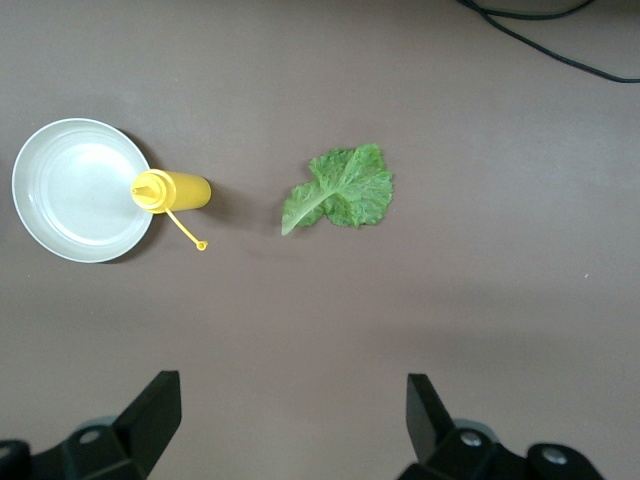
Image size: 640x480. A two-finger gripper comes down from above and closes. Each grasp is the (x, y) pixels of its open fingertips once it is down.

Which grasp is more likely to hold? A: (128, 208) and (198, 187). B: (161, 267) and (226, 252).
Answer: A

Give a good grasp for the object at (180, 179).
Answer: [[141, 218], [180, 164]]

